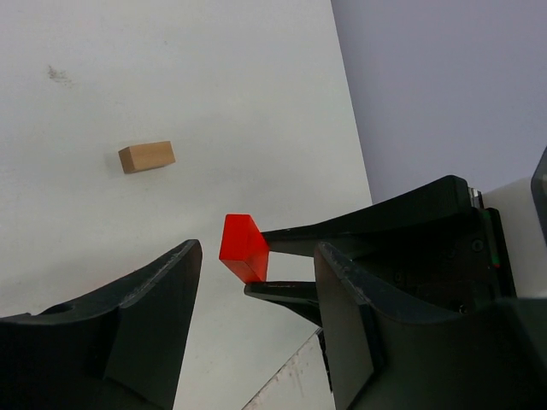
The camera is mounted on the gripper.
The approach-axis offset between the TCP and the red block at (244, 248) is 6 millimeters.
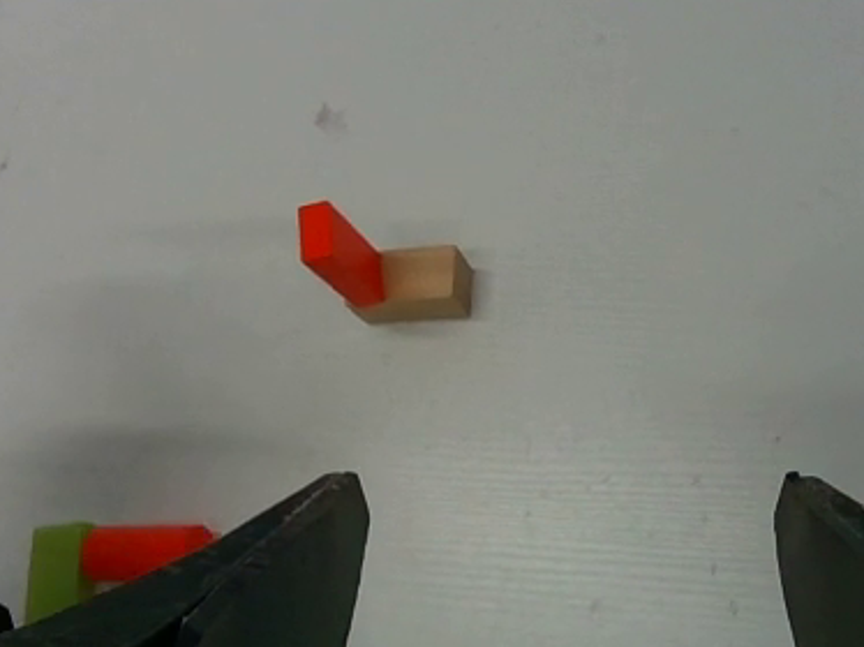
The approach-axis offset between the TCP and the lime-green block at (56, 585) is 100 millimeters.
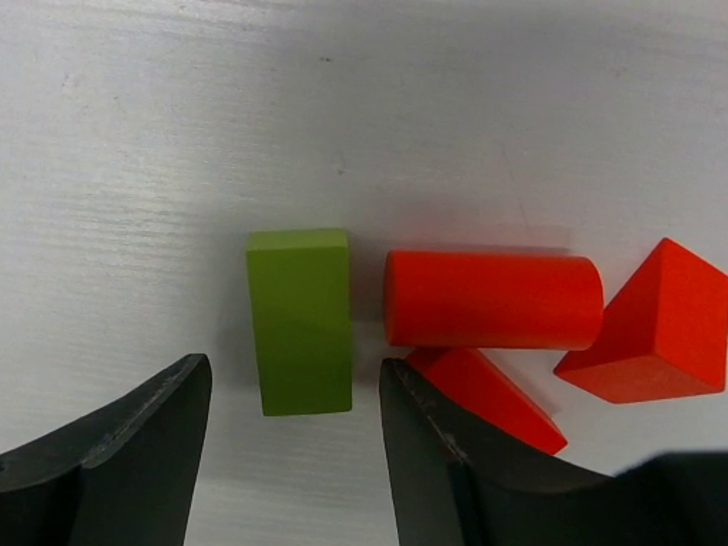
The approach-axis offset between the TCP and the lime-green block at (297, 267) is 11 millimeters.
